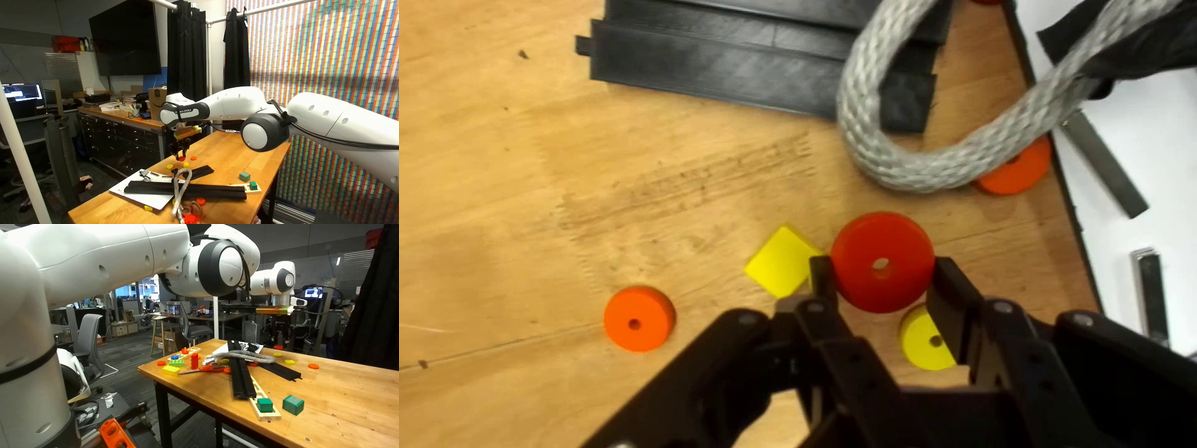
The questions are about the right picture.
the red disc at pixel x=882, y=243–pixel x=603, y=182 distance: 5.9 in
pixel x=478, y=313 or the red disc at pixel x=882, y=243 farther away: pixel x=478, y=313
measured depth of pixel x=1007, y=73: 8.2 in
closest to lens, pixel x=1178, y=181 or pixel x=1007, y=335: pixel x=1007, y=335
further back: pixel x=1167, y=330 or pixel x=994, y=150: pixel x=1167, y=330
